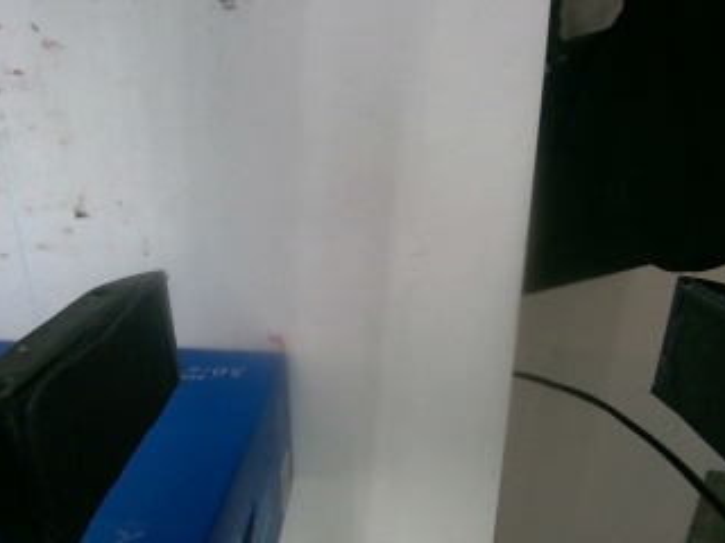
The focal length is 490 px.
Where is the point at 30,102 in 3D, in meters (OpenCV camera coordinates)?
(-0.181, -0.092, 0.267)

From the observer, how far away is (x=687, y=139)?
1.144 ft

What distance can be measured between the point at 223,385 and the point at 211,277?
6.6 cm

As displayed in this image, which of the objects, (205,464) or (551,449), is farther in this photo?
(551,449)

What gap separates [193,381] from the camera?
0.267 meters

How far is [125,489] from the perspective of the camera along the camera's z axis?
190mm

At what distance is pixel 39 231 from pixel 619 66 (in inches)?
16.31

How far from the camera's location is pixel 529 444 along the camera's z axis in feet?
3.491

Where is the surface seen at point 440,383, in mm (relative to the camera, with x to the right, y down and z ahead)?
(49, 70, 307)

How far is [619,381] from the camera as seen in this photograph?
3.337ft

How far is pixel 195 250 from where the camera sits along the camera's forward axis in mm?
288

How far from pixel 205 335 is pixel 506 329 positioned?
0.604ft

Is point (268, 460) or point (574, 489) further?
point (574, 489)

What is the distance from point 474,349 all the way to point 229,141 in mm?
187

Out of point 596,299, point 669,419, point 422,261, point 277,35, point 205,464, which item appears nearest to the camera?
point 205,464

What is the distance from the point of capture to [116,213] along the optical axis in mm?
284

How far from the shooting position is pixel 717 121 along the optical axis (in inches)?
13.37
